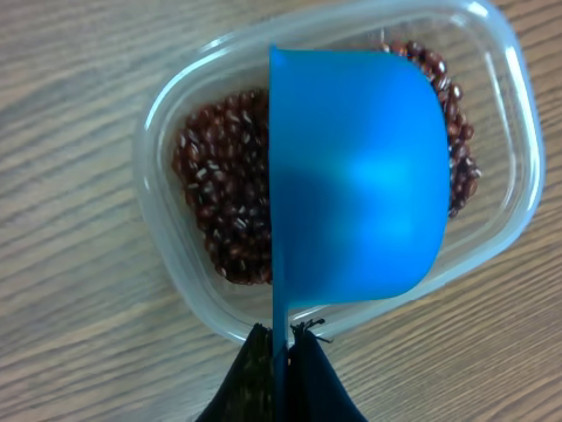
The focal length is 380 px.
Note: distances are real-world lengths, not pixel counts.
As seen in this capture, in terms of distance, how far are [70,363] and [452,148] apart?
0.223 meters

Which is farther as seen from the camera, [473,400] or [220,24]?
[473,400]

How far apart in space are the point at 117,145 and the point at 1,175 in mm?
54

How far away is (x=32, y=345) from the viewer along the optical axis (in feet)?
0.640

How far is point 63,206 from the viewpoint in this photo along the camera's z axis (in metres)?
0.190

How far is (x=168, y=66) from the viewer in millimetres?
192

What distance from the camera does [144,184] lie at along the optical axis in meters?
0.129

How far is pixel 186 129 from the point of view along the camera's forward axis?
152 millimetres

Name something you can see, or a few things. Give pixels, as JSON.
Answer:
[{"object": "tub", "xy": [518, 176]}, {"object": "scoop", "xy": [360, 176]}]

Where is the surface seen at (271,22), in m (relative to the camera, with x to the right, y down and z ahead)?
(-0.005, -0.099, 0.199)

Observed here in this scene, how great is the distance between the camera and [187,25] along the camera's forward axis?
0.628 feet

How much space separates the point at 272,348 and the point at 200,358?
151 mm

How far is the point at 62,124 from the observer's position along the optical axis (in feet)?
0.609

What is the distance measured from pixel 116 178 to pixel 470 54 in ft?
0.640

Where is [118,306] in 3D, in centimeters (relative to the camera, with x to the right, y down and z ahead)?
(-8.5, 5.0, 20.1)

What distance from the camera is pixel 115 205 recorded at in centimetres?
19.5

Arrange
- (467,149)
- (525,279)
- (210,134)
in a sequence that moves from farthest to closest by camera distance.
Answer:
1. (525,279)
2. (467,149)
3. (210,134)
